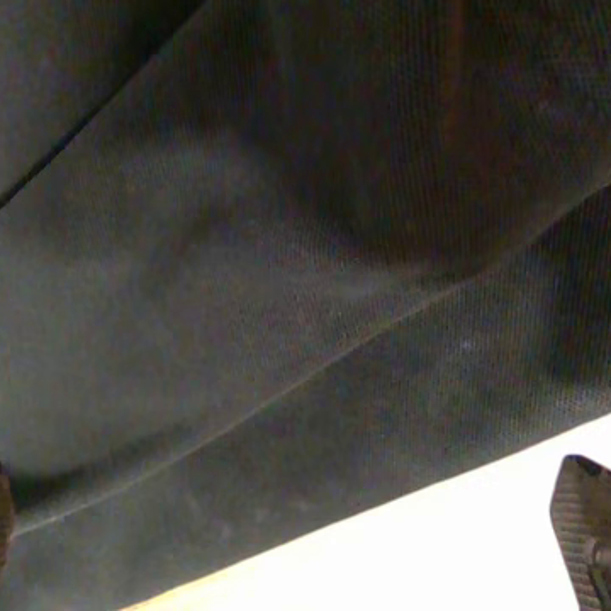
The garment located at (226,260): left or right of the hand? That's left.
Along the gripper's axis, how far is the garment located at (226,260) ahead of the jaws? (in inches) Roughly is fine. It's 2 inches.
